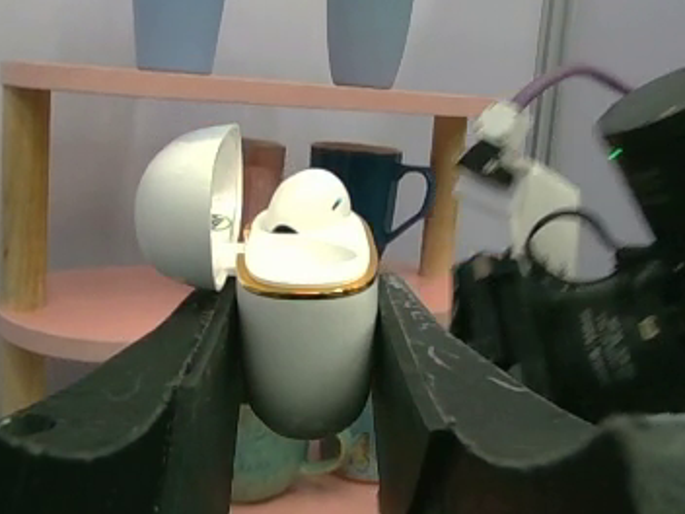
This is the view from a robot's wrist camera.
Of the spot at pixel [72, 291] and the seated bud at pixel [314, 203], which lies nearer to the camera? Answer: the seated bud at pixel [314, 203]
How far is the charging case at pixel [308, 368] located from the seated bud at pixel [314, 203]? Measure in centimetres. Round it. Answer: 3 centimetres
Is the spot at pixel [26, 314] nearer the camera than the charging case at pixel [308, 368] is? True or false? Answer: false
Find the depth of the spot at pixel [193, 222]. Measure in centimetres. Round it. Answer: 11 centimetres
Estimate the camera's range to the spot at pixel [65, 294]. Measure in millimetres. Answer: 552 millimetres
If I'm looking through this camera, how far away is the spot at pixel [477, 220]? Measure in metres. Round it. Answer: 1.07 metres
